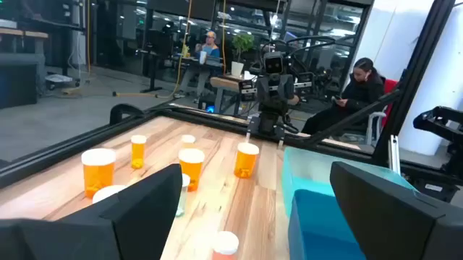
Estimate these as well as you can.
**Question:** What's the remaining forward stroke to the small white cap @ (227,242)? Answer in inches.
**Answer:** 3.6 in

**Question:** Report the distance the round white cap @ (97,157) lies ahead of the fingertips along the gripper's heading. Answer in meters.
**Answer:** 0.209 m

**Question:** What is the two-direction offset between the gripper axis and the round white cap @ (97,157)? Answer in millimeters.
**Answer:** left 210 mm; down 96 mm

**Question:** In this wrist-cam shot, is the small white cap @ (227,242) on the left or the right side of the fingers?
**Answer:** left

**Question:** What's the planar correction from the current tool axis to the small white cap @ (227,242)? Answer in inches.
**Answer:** left 0.7 in; down 5.3 in

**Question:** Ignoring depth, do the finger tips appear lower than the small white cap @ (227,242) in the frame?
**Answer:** no

